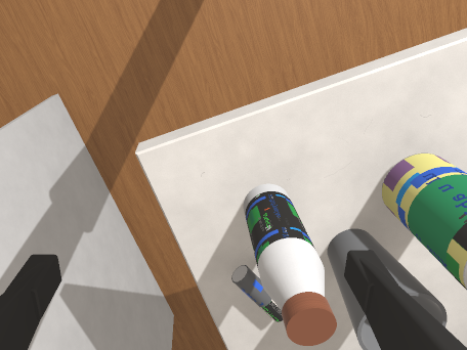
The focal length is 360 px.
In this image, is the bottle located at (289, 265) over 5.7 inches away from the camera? Yes
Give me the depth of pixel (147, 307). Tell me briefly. Around 45.0 inches.
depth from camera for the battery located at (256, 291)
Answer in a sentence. I'd say 14.6 inches.
